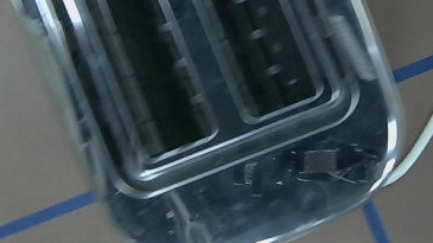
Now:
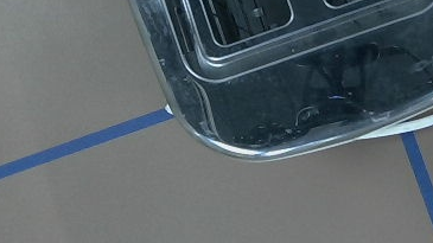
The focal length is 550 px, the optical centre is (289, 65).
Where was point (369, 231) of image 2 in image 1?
out of view
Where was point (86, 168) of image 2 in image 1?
[50, 240]
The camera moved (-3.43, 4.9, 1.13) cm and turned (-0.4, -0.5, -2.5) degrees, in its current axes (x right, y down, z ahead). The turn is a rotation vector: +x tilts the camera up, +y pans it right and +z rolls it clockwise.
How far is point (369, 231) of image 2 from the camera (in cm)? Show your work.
Same point in image 1: out of view, so can't triangulate
Depth by eye ≈ 42.3 cm
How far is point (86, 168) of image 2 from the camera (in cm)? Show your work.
Same point in image 1: (50, 240)
Lens distortion: small
Without the rotation = (50, 240) rotated by (0.4, 0.5, 2.5) degrees = (49, 225)
Disparity in y = 225 - 168 = 57 px
Pixels from centre = 225 - 65 = 160 px
Depth = (focal length · move down - pixels from centre · move ahead) / disparity = (550 · 4.9 - 160 · 1.13) / 57 = (2695 - 180.8) / 57 = 2514.2 / 57 = 44.1 cm
